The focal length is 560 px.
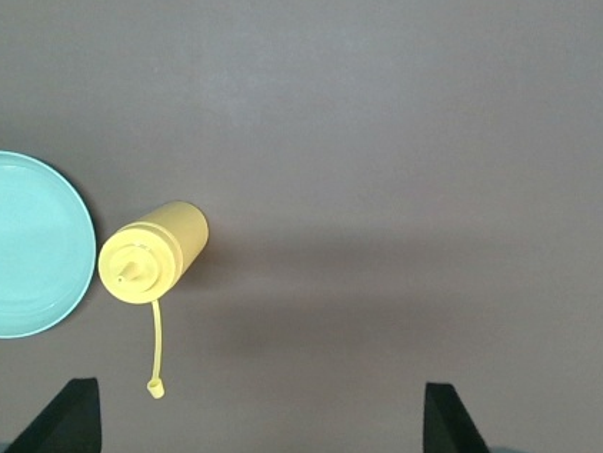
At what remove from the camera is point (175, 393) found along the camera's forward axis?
2.057ft

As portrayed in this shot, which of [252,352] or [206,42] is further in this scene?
[252,352]

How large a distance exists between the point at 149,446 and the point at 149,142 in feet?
1.12

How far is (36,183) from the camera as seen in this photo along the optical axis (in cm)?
57.8

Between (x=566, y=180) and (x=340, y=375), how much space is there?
0.33m

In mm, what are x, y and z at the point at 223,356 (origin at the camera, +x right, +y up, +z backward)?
(-86, -143, -620)

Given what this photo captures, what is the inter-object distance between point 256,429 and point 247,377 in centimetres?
6.1

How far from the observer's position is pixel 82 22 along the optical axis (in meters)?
0.56

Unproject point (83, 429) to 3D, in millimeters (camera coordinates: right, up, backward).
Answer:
(-56, -52, -144)

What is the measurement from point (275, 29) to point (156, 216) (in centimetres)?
23.2

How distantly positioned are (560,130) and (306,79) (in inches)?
10.92

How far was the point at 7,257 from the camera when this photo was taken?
59.3 cm

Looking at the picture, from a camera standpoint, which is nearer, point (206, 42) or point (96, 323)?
point (206, 42)

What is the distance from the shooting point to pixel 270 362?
621 millimetres

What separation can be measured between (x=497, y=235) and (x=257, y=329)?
28.1cm

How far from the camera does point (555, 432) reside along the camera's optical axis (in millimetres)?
638

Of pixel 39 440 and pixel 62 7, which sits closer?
pixel 39 440

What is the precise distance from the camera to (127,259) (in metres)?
0.43

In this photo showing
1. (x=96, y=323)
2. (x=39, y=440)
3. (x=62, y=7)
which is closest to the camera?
(x=39, y=440)

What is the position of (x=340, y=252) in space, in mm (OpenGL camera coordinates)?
(42, -27, -601)

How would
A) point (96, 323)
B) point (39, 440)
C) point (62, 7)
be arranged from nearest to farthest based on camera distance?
1. point (39, 440)
2. point (62, 7)
3. point (96, 323)

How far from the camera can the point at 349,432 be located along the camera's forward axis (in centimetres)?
63.5

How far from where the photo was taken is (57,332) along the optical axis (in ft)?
2.02
